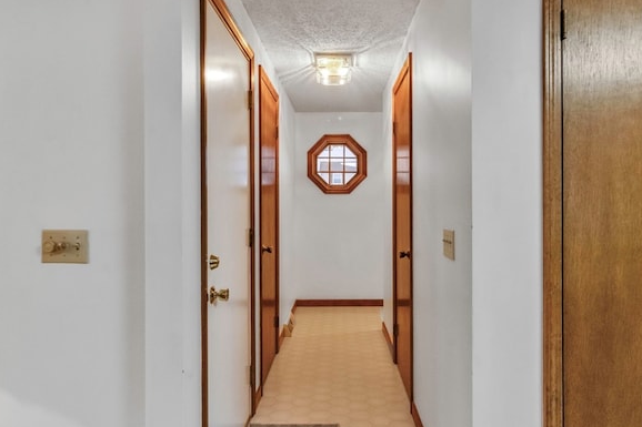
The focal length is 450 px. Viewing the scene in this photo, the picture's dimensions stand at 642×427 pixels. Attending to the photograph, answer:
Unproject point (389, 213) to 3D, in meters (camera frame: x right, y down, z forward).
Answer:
(0.56, 0.00, 3.69)

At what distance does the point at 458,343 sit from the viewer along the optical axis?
1.63 m

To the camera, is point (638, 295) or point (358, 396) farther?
point (358, 396)

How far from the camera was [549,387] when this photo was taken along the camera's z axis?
4.67 feet

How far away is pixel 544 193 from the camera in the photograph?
1427 millimetres

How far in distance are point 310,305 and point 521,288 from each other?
3.99m

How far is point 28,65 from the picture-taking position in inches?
59.1

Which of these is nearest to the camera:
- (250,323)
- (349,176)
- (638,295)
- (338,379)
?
(638,295)

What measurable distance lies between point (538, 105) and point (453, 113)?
31cm

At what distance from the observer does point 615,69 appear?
1.41m

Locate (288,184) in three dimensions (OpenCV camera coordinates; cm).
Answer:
(-33, -29, 451)

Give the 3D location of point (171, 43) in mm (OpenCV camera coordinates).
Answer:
(-470, -536, 1436)

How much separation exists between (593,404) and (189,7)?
6.10 feet

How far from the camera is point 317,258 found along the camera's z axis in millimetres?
5319

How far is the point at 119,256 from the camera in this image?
4.88 ft

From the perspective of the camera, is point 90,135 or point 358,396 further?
point 358,396

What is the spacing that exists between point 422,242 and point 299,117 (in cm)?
328

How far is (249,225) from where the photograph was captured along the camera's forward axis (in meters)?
2.49

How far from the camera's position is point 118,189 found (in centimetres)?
149

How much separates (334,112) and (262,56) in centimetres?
232

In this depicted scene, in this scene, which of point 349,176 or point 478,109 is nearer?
point 478,109

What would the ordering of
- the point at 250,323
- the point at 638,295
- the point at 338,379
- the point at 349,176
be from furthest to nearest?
the point at 349,176, the point at 338,379, the point at 250,323, the point at 638,295

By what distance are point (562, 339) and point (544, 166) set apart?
556mm
